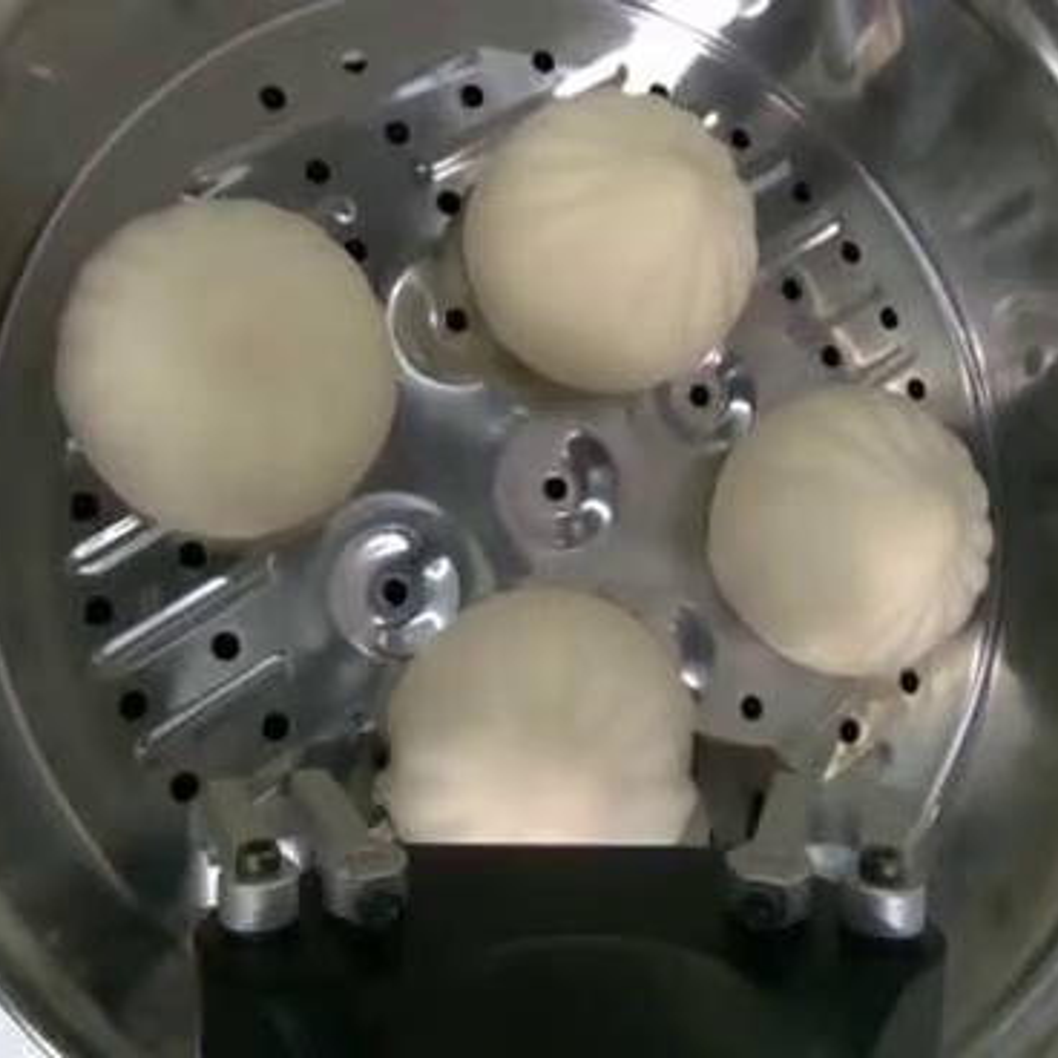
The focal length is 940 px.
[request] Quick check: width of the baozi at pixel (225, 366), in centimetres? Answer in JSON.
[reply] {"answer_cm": 7.0}
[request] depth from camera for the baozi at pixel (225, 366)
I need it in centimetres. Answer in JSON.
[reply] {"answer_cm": 18.7}
